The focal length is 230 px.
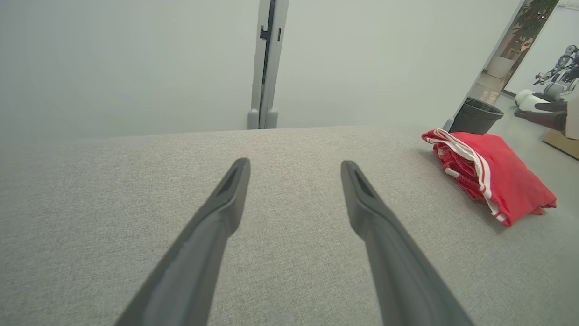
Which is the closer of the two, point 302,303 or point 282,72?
point 302,303

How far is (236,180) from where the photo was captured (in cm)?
8.9

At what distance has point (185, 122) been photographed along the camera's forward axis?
72.3cm

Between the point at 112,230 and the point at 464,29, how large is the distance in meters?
1.24

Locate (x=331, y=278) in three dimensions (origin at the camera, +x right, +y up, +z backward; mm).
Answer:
(41, -113, -224)

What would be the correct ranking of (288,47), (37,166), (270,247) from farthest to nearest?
(288,47) → (37,166) → (270,247)

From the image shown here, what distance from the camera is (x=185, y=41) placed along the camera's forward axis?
23.10 inches

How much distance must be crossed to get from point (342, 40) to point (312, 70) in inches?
5.53

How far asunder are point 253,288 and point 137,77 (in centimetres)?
64.6

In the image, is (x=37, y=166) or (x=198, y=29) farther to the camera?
(x=198, y=29)

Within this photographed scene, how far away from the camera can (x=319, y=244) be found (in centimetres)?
25.0

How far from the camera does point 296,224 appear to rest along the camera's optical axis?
0.26 m

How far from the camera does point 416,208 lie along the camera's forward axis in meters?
0.33

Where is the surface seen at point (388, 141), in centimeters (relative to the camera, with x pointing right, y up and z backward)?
(21.6, 4.8, -48.9)

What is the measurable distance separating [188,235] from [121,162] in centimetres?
30.2

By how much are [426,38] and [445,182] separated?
28.49 inches

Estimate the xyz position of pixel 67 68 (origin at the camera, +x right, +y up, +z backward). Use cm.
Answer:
(-55.0, 23.2, -52.1)

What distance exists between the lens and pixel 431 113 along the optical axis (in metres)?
1.11

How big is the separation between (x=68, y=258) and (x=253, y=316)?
0.559 feet

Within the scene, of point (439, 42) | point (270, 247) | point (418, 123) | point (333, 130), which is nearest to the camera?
point (270, 247)

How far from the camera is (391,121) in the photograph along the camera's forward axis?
3.450 ft

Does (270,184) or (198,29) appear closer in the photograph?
(270,184)

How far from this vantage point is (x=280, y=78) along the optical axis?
75.4 cm
